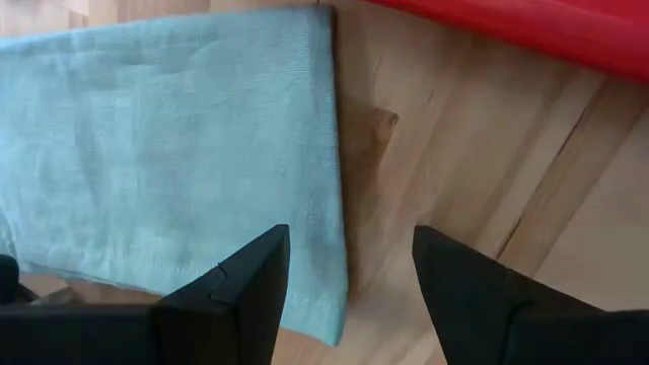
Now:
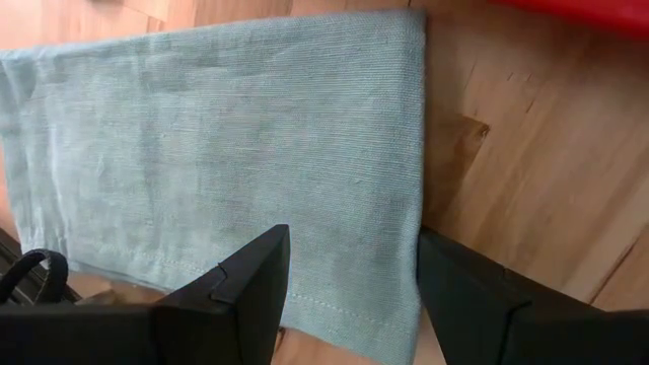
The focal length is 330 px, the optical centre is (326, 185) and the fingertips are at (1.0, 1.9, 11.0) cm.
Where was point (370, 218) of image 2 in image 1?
[297, 206]
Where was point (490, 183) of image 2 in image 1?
[402, 168]
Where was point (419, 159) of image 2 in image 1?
[334, 150]
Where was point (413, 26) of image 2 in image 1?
[321, 23]
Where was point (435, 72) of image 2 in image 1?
[344, 65]
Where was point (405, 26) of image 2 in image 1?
[314, 23]
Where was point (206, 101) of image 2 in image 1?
[136, 99]
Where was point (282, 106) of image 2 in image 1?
[208, 103]
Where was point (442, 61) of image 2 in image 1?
[350, 54]
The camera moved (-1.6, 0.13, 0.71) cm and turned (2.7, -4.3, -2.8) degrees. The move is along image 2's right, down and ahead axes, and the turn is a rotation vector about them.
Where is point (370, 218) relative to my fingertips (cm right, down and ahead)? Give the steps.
Same point in image 1: (297, 206)
Lens distortion: small
Corrected for the turn = (297, 206) rotated by (-2.7, 4.3, 2.8) degrees = (320, 221)
Disparity in x = 320 - 370 = -50 px
Pixels from centre = 320 - 326 = -6 px
Depth = (focal length * move right - pixels from centre * move ahead) / disparity = (330 * (-1.6) - (-6) * 0.71) / (-50) = (-528 - (-4.26)) / (-50) = -523.74 / (-50) = 10.5 cm
Right of the camera = (x - centre x) * depth / focal length = (370 - 326) * 10.5 / 330 = 1.4 cm
Down from the camera = (y - centre y) * depth / focal length = (218 - 185) * 10.5 / 330 = 1.1 cm
From the fingertips = (right, down, depth) - fingertips = (1.4, 1.1, 10.5) - (1.0, 1.9, 11.0) = (0.4, -0.8, -0.5) cm
Would closing now pinch that exact spot? yes
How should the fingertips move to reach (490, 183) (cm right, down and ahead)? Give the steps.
Same point in image 1: (402, 168)
Lens distortion: small
Corrected for the turn = (402, 168) rotated by (-2.7, 4.3, 2.8) degrees = (429, 188)
Disparity in x = 429 - 490 = -61 px
Pixels from centre = 429 - 326 = 103 px
Depth = (focal length * move right - pixels from centre * move ahead) / disparity = (330 * (-1.6) - 103 * 0.71) / (-61) = (-528 - 73.13) / (-61) = -601.13 / (-61) = 9.9 cm
Right of the camera = (x - centre x) * depth / focal length = (490 - 326) * 9.9 / 330 = 4.9 cm
Down from the camera = (y - centre y) * depth / focal length = (183 - 185) * 9.9 / 330 = -0.1 cm
From the fingertips = (right, down, depth) - fingertips = (4.9, -0.1, 9.9) - (1.0, 1.9, 11.0) = (3.9, -2.0, -1.1) cm
Would closing now pinch that exact spot? no
